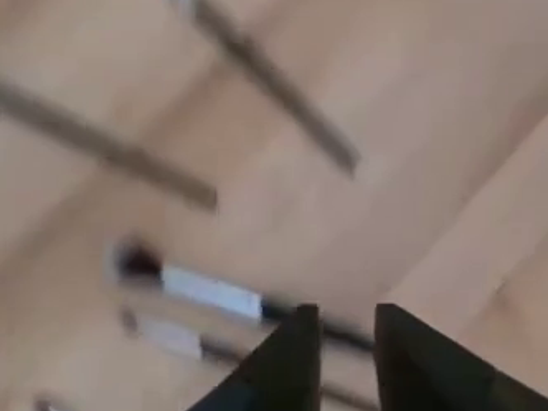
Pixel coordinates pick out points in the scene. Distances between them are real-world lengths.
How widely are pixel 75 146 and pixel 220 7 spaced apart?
89 millimetres

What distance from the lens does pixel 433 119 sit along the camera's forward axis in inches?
10.67

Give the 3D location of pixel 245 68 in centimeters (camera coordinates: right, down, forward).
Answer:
(-1.3, -6.2, 25.0)

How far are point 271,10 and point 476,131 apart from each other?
12.0cm

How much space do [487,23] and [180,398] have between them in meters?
0.24

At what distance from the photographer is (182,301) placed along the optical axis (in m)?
0.24

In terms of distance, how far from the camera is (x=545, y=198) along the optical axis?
0.937 feet

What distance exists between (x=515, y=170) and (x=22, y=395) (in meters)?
0.26

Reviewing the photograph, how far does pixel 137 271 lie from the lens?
23.9cm

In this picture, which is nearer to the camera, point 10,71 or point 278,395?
point 278,395

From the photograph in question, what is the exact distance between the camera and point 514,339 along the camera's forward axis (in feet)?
0.92

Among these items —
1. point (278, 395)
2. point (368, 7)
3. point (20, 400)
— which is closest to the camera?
point (278, 395)

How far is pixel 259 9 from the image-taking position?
252 mm

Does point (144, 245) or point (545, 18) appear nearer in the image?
point (144, 245)

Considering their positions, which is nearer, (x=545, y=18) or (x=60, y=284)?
(x=60, y=284)

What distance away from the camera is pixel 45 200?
23.2 centimetres

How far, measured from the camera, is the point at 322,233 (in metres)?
0.26

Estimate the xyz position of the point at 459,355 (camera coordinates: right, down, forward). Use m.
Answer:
(0.028, 0.023, 0.078)

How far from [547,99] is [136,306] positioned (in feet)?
0.78

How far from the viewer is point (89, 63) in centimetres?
23.6

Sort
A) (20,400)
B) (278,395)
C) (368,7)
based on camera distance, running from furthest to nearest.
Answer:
(368,7) → (20,400) → (278,395)

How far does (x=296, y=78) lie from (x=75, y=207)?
0.379 feet

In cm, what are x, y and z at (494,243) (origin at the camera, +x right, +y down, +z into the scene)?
(11.8, 2.0, 27.9)
